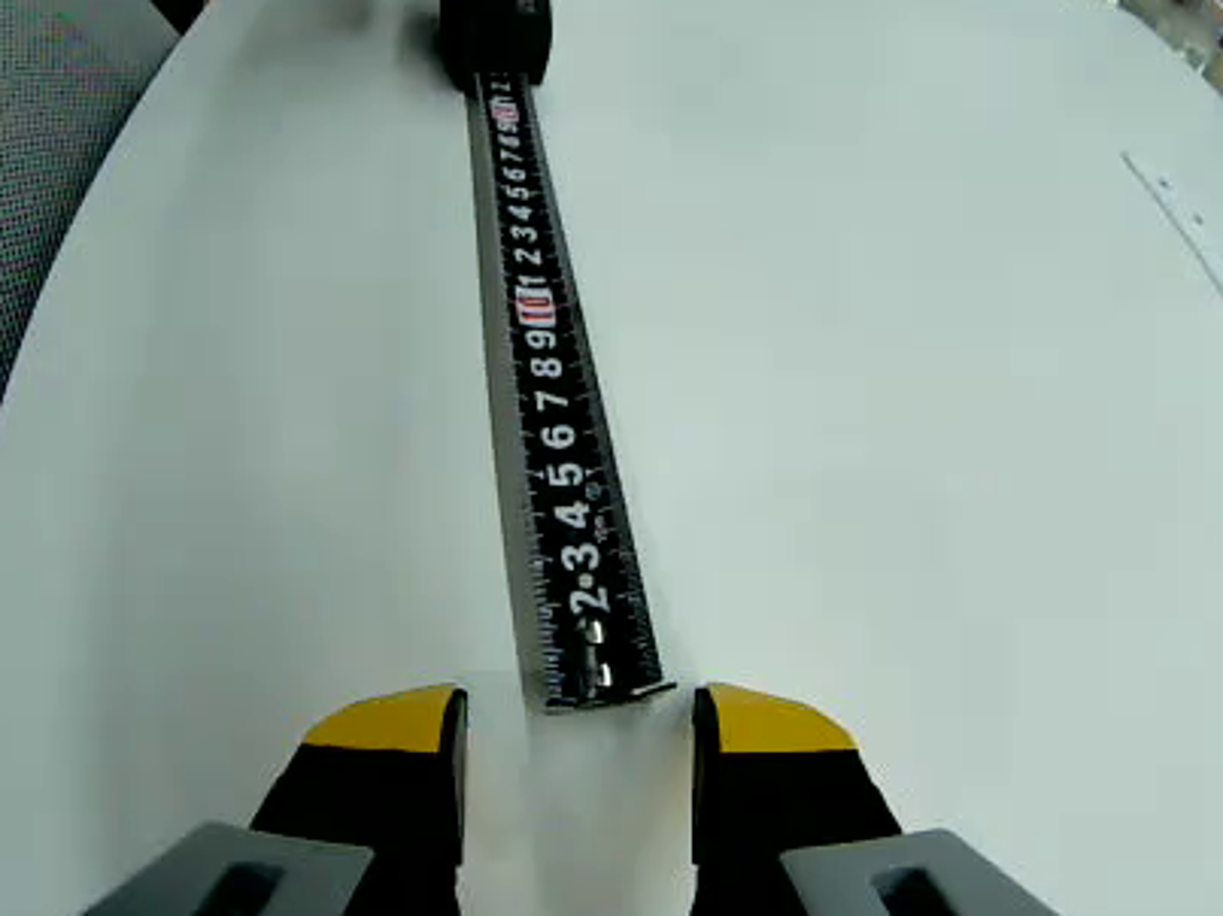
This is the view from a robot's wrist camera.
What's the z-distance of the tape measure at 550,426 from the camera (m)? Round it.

About 0.15 m.

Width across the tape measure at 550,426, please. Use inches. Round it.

About 1 in.

